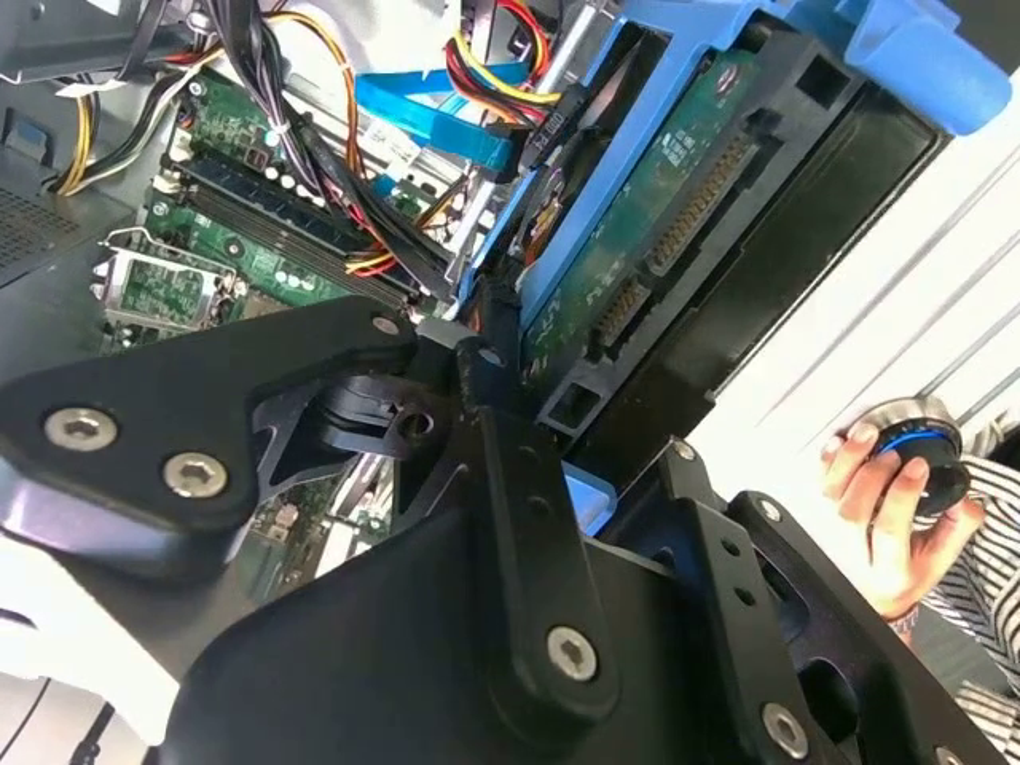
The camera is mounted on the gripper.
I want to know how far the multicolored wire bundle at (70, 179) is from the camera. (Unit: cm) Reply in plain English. The range from the camera to the multicolored wire bundle at (70, 179) is 32.8 centimetres.
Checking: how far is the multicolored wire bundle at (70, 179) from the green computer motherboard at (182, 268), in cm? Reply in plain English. The real-world distance between the multicolored wire bundle at (70, 179) and the green computer motherboard at (182, 268) is approximately 6.8 centimetres.
